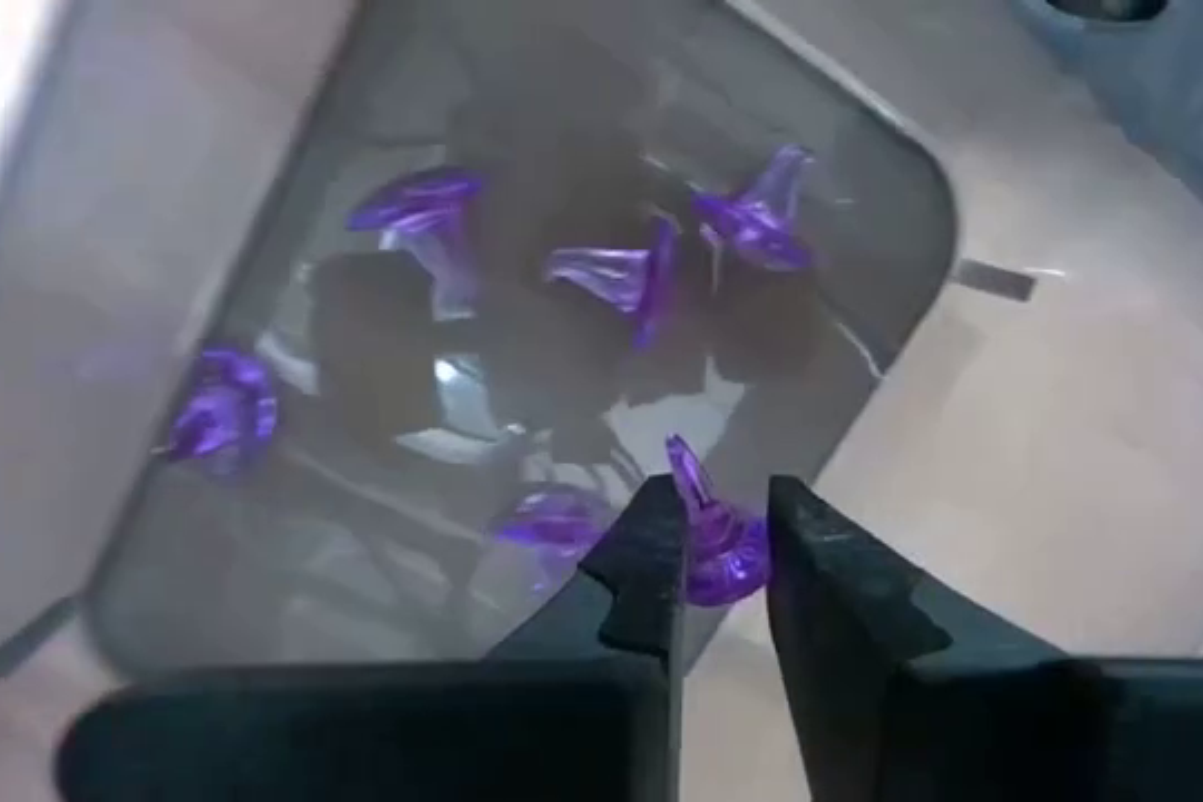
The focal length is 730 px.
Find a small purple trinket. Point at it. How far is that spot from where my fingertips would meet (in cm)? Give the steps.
Where the fingertips would meet: pixel (747, 519), depth ≈ 10.9 cm
Small purple trinket: pixel (749, 221), depth ≈ 13.8 cm
Ahead = object depth − fingertip depth = 13.8 − 10.9 = 2.9 cm
Right of the fingertips ≈ 0.3 cm
Down from the fingertips ≈ -5.2 cm
Distance = √(ahead² + right² + down²) = √(2.9² + 0.3² + (-5.2)²) = 6.0 cm
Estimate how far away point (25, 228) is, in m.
0.123
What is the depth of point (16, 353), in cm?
12.8
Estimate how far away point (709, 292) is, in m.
0.141
